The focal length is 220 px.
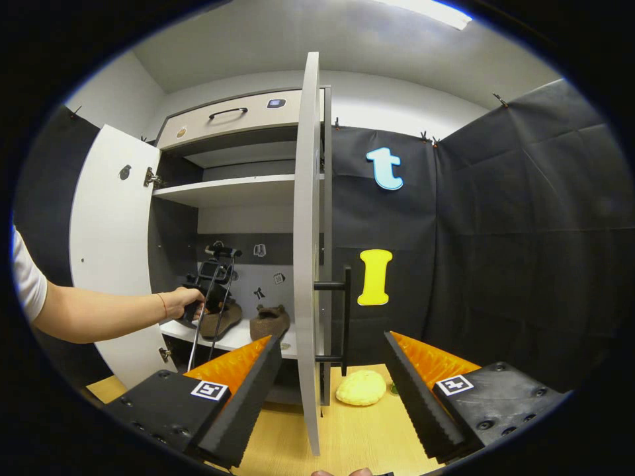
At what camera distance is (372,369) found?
0.806 m

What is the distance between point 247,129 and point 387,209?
81.3cm

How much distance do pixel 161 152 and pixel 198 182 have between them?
0.262m

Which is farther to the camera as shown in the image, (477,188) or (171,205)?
(477,188)

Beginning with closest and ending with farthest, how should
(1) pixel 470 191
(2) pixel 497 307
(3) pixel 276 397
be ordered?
(3) pixel 276 397
(2) pixel 497 307
(1) pixel 470 191

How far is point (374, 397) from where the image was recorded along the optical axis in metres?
0.516

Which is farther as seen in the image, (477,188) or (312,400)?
(477,188)

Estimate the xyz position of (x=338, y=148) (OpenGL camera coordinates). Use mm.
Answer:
(109, 554, -1053)

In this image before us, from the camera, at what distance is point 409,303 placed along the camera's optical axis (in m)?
1.014

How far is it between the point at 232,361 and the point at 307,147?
191 millimetres

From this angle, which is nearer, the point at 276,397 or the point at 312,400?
the point at 312,400

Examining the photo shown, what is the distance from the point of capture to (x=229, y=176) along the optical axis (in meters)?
0.729

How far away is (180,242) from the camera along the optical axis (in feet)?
2.059

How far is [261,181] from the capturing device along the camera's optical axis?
44.7 cm

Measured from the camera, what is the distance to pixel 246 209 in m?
0.745

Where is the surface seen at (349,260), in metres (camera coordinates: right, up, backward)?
(0.158, -0.127, -1.025)

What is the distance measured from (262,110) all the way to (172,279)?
2.094ft

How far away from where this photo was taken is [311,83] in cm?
17.5

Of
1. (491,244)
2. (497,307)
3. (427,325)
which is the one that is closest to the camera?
(497,307)

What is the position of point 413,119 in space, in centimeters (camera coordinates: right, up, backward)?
(64.2, 92.8, -113.1)

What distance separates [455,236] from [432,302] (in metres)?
0.433

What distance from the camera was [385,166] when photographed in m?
1.041

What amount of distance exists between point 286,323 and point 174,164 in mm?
676
